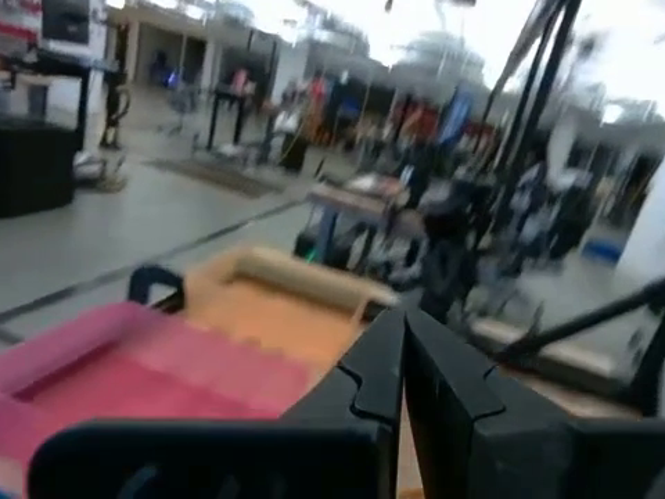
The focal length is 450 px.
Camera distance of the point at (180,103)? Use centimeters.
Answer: About 578.4 centimeters.
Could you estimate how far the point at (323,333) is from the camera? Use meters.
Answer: About 0.714 meters.
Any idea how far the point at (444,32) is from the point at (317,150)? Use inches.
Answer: About 73.5 inches.
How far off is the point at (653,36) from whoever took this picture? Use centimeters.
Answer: About 389.1 centimeters.
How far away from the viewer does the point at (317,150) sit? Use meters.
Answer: About 5.335 meters.
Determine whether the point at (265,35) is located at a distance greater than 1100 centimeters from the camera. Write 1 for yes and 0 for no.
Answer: 0
